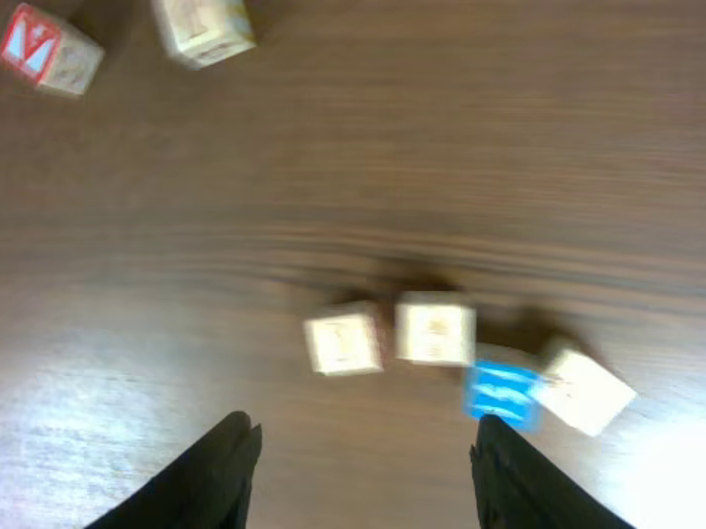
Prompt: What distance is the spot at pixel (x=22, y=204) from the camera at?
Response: 11.0 in

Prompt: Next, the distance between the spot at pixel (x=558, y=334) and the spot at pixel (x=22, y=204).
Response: 12.0 in

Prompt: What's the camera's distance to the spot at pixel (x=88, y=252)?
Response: 10.8 in

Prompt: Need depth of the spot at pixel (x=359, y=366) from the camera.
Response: 9.1 in

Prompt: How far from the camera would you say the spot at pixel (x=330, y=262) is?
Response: 9.8 in

